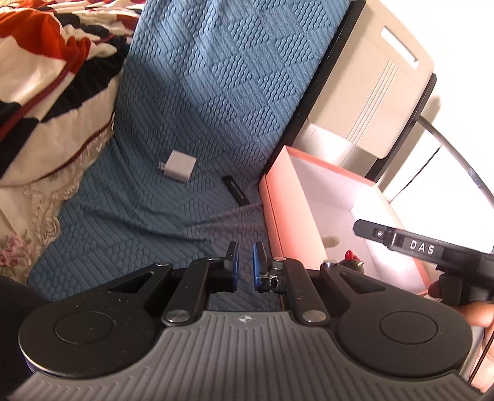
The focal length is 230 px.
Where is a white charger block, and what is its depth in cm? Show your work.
Position in the image: (181, 164)
Opposite edges: (166, 161), (192, 171)
Apparent span = √((192 − 166)² + (171 − 161)²) = 28 px
Real span ≈ 5.5 cm
Distance from the camera = focal length × real span / apparent span = 230 × 5.5 / 28 = 45.2 cm
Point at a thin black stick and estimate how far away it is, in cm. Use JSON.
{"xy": [236, 195], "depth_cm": 47.7}
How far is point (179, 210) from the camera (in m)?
0.390
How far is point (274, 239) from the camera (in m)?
0.419
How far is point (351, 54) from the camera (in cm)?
38.4
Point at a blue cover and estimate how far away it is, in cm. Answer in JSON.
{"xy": [191, 102], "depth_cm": 41.4}
